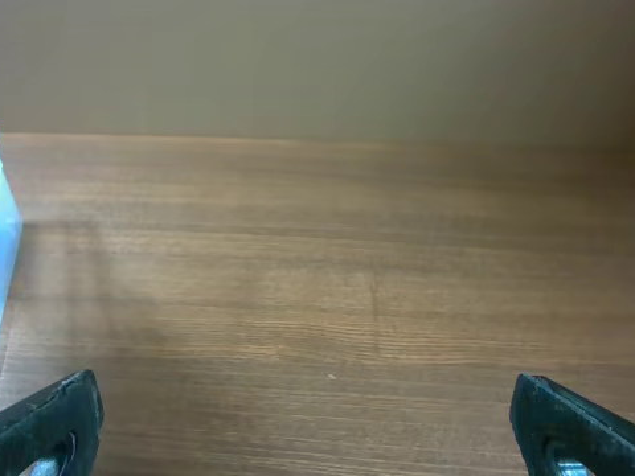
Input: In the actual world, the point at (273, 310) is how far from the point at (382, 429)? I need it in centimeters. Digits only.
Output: 12.5
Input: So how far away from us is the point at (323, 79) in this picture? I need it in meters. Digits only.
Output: 0.560
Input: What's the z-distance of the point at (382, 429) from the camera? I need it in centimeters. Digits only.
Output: 26.5
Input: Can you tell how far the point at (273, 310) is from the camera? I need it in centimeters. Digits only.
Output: 34.4
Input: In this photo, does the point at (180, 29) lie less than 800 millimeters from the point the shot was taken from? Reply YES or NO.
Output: YES
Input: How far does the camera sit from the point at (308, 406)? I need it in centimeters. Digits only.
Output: 27.6
